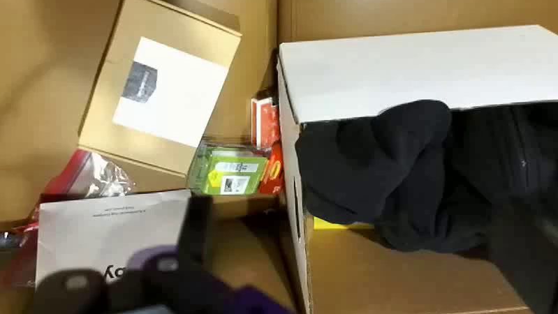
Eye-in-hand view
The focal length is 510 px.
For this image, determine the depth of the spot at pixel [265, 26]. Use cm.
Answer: Approx. 76.0 centimeters
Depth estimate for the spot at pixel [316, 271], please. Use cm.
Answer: Approx. 79.8 centimeters
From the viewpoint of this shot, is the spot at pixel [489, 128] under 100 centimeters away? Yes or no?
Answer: Yes
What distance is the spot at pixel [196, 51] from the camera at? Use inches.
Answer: Approx. 27.8 inches
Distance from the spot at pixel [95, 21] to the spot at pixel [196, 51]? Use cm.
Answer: Approx. 15.1 centimeters
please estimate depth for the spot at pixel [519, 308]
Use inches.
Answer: Approx. 29.1 inches
